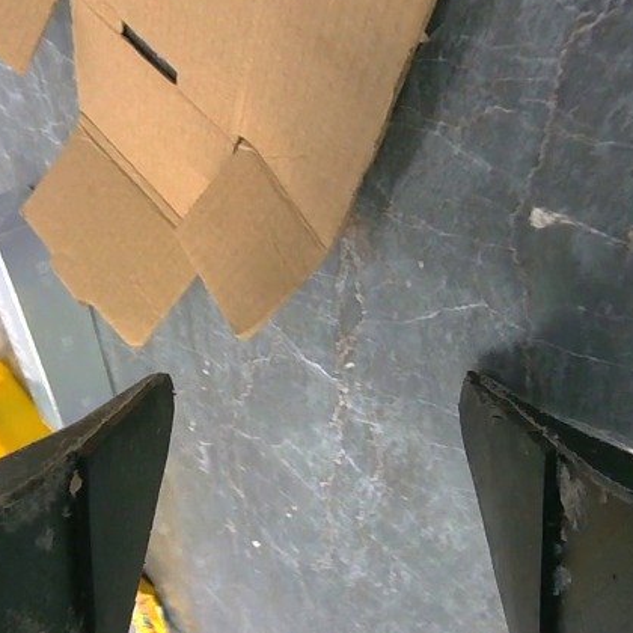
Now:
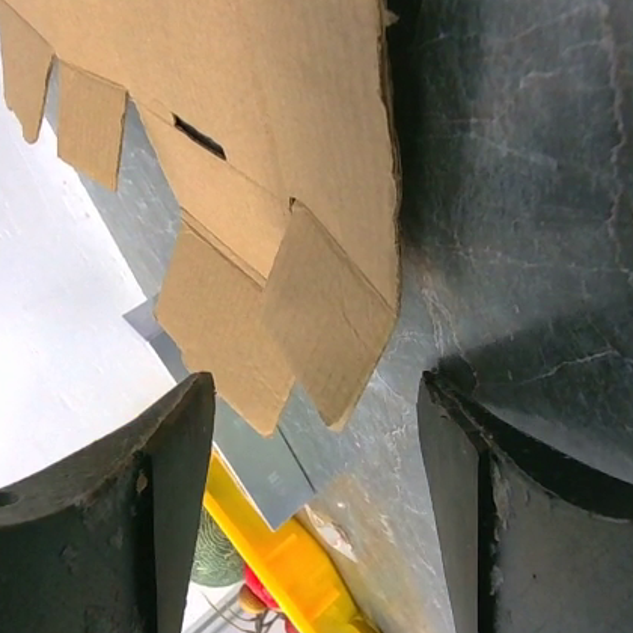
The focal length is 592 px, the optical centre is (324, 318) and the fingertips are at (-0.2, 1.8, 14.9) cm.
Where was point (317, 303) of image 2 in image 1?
[247, 230]
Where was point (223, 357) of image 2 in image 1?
[103, 267]
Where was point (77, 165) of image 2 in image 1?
out of view
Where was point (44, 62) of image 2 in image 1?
out of view
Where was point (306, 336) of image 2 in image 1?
[230, 257]
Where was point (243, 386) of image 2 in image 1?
[119, 298]
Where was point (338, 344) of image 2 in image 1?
[263, 267]
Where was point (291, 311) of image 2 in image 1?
[218, 233]
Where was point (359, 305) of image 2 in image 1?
[292, 239]
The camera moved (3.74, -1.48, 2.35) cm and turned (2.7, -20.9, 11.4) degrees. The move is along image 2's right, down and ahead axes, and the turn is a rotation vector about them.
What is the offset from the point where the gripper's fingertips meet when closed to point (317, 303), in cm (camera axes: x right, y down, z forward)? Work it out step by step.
Match in image 1: (247, 230)
Lens distortion: small
Corrected for the turn = (247, 230) rotated by (-2.7, 20.9, -11.4) degrees = (451, 253)
Parallax in x = 451 - 317 = 134 px
Pixels from centre = 451 - 324 = 127 px
Depth = (focal length * move right - pixels from centre * move ahead) / parallax = (592 * 3.74 - 127 * 2.35) / 134 = (2214.08 - 298.45) / 134 = 1915.63 / 134 = 14.3 cm
Right of the camera = (x - centre x) * depth / focal length = (317 - 324) * 14.3 / 592 = -0.2 cm
Down from the camera = (y - centre y) * depth / focal length = (303 - 318) * 14.3 / 592 = -0.4 cm
From the fingertips = (right, down, depth) - fingertips = (-0.2, -0.4, 14.3) - (-0.2, 1.8, 14.9) = (0.0, -2.2, -0.6) cm
Between the fingers? no
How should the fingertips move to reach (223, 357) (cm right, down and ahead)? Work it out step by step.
Match in image 1: (103, 267)
Lens distortion: small
Corrected for the turn = (103, 267) rotated by (-2.7, 20.9, -11.4) degrees = (325, 319)
Parallax in x = 325 - 223 = 102 px
Pixels from centre = 325 - 324 = 1 px
Depth = (focal length * move right - pixels from centre * move ahead) / parallax = (592 * 3.74 - 1 * 2.35) / 102 = (2214.08 - 2.35) / 102 = 2211.73 / 102 = 21.7 cm
Right of the camera = (x - centre x) * depth / focal length = (223 - 324) * 21.7 / 592 = -3.7 cm
Down from the camera = (y - centre y) * depth / focal length = (357 - 318) * 21.7 / 592 = 1.4 cm
From the fingertips = (right, down, depth) - fingertips = (-3.7, 1.4, 21.7) - (-0.2, 1.8, 14.9) = (-3.5, -0.4, 6.8) cm
Between the fingers? no
